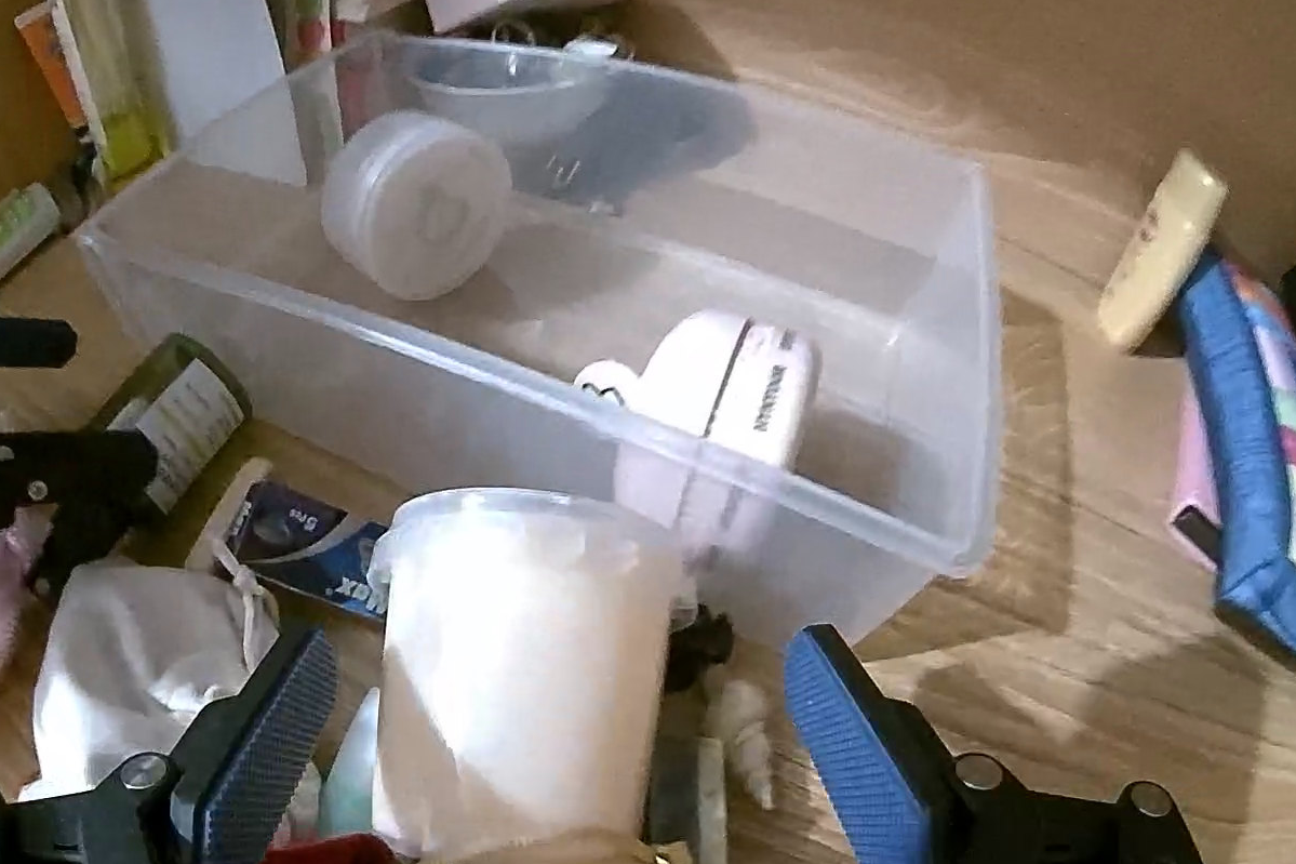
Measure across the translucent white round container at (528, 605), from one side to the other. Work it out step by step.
Actual size ≈ 5.1 cm
Edge pixels: (383, 673), (663, 669)
Size in the image = √((663 - 383)² + (673 - 669)²) = 280 px
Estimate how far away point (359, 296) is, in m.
0.246
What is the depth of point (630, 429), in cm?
11.8
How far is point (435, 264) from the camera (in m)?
0.221
